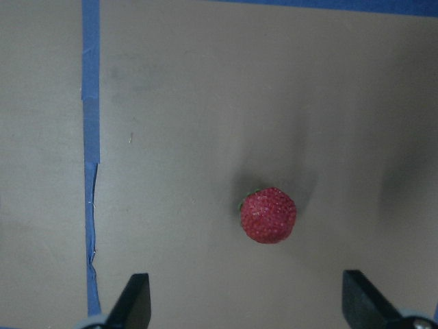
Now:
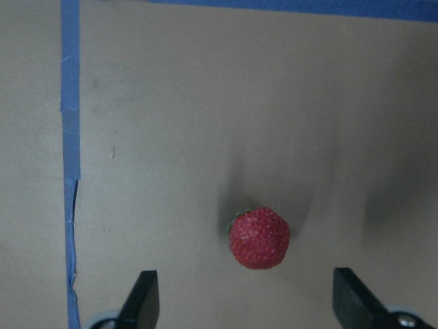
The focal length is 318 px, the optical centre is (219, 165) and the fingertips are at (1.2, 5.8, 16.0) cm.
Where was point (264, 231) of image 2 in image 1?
[274, 207]
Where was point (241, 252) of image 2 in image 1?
[252, 227]
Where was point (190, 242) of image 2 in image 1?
[203, 221]
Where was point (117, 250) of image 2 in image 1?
[134, 229]
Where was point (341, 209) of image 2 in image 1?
[343, 189]
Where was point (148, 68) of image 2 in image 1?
[164, 59]
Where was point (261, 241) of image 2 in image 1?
[271, 216]
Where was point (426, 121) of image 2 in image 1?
[424, 109]
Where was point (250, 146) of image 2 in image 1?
[259, 131]
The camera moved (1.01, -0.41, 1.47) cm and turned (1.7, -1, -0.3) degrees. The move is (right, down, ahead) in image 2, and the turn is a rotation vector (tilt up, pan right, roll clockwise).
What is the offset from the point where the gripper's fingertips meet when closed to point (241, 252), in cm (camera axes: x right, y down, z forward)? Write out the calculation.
Same point in image 1: (252, 227)
Lens distortion: small
Corrected for the turn = (252, 227) rotated by (-1.7, 1, 0.3) degrees = (257, 237)
Parallax in x = 257 - 241 = 16 px
Pixels from centre = 257 - 219 = 38 px
Depth = (focal length · move right - pixels from centre · move ahead) / parallax = (318 · 1.01 - 38 · 1.47) / 16 = (321.18 - 55.86) / 16 = 265.32 / 16 = 16.6 cm
Right of the camera = (x - centre x) · depth / focal length = (241 - 219) · 16.6 / 318 = 1.1 cm
Down from the camera = (y - centre y) · depth / focal length = (252 - 165) · 16.6 / 318 = 4.5 cm
From the fingertips = (right, down, depth) - fingertips = (1.1, 4.5, 16.6) - (1.2, 5.8, 16.0) = (-0.1, -1.3, 0.6) cm
If I closed now, would that point be between the fingertips? maybe
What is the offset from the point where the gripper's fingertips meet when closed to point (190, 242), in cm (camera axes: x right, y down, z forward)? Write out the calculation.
Same point in image 1: (203, 221)
Lens distortion: small
Corrected for the turn = (203, 221) rotated by (-1.7, 1, 0.3) degrees = (208, 231)
Parallax in x = 208 - 190 = 18 px
Pixels from centre = 208 - 219 = -11 px
Depth = (focal length · move right - pixels from centre · move ahead) / parallax = (318 · 1.01 - (-11) · 1.47) / 18 = (321.18 - (-16.17)) / 18 = 337.35 / 18 = 18.7 cm
Right of the camera = (x - centre x) · depth / focal length = (190 - 219) · 18.7 / 318 = -1.7 cm
Down from the camera = (y - centre y) · depth / focal length = (242 - 165) · 18.7 / 318 = 4.5 cm
From the fingertips = (right, down, depth) - fingertips = (-1.7, 4.5, 18.7) - (1.2, 5.8, 16.0) = (-2.9, -1.3, 2.7) cm
If I closed now, would that point be between the fingertips? no
